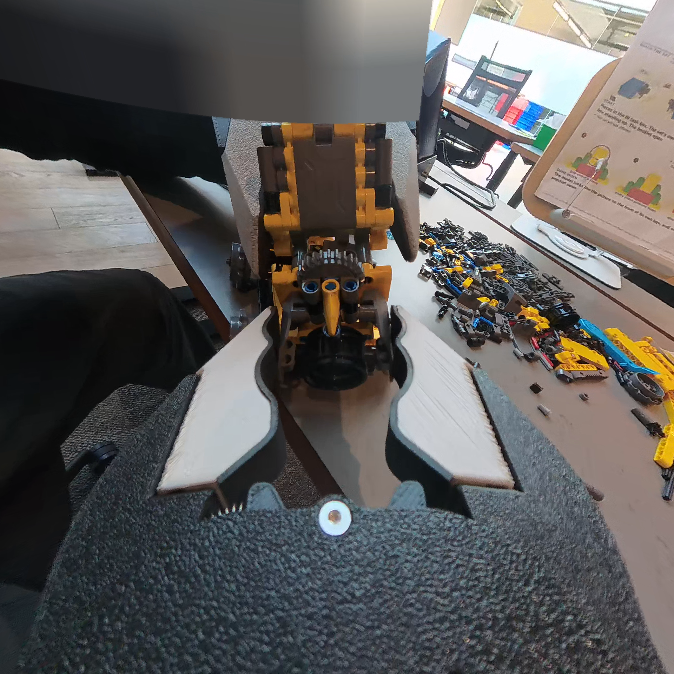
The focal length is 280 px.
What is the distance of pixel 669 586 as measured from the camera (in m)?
0.178

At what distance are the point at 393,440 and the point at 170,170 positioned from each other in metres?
0.348

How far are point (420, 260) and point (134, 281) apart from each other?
1.280 feet

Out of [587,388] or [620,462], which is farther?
[587,388]

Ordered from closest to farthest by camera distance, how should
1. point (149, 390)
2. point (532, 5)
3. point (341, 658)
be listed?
point (341, 658) → point (149, 390) → point (532, 5)

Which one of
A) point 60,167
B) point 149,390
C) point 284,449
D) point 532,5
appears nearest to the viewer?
point 284,449

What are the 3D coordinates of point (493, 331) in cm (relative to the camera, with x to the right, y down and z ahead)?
(16.6, -0.6, 30.0)

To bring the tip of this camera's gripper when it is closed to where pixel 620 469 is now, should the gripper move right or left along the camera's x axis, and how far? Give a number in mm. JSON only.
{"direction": "right", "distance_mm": 233}

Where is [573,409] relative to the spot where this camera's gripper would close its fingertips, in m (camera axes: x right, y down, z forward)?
(0.222, 0.082, 0.112)

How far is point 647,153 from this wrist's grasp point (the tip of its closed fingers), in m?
0.608

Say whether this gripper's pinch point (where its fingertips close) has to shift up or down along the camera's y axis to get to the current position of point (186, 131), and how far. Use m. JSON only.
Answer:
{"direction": "up", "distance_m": 0.169}

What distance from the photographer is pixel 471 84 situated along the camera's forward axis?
7.589 feet

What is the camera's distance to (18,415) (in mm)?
268

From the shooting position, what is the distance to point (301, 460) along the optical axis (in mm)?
178

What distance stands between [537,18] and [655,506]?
7.248m

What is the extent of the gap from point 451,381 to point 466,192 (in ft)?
2.175

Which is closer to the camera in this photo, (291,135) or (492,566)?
(492,566)

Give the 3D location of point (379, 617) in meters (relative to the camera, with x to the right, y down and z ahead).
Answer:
(0.006, 0.040, 0.041)

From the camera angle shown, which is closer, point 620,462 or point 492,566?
point 492,566

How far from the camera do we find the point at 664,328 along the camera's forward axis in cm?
46.1

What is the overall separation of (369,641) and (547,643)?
0.024 meters

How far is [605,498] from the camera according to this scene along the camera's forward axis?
0.208 metres

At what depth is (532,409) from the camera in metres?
0.248

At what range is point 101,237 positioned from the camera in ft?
3.799

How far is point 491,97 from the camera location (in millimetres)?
2241

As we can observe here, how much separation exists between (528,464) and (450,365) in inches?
1.45

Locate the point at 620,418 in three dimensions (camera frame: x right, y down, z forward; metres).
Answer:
(0.276, 0.079, 0.276)
